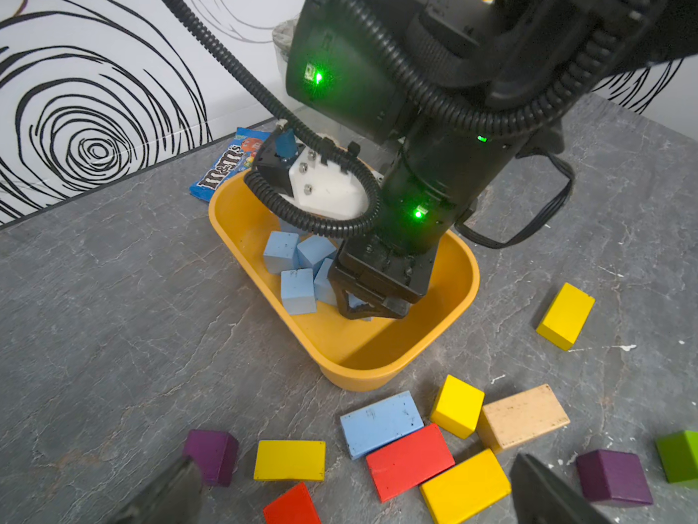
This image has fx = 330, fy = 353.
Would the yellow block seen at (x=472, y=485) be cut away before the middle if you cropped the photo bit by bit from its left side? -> no
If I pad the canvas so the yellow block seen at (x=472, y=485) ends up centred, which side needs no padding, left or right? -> left
